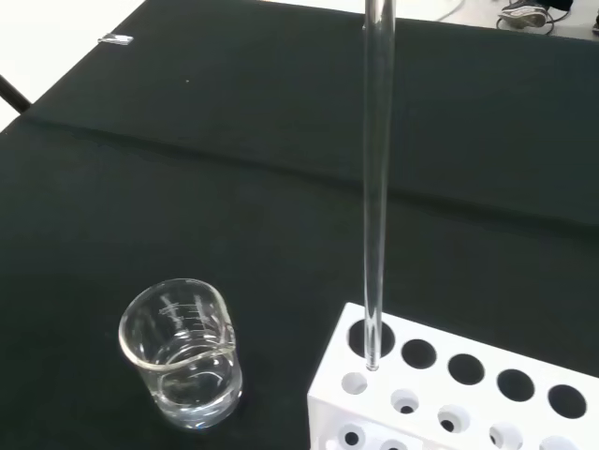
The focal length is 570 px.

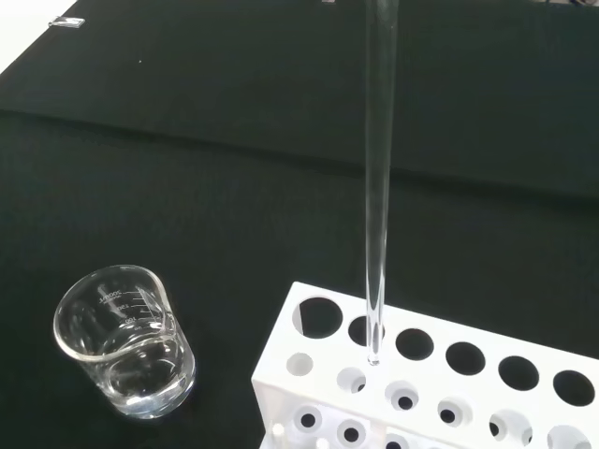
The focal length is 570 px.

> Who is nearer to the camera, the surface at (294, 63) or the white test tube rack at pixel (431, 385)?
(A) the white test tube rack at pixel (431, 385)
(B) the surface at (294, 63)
A
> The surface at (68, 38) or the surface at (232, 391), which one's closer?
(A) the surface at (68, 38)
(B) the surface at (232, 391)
B
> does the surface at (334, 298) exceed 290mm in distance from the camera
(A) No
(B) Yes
B
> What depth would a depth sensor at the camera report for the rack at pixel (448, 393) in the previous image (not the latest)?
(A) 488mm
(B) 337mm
B
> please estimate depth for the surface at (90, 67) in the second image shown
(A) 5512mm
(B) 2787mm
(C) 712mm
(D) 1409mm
C
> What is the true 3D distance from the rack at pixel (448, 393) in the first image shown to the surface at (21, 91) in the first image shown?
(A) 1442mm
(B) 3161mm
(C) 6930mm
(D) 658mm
D
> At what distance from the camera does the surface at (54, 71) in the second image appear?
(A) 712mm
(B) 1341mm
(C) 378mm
A
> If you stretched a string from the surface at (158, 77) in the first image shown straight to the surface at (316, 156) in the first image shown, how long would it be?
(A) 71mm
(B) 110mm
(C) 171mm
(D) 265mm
D
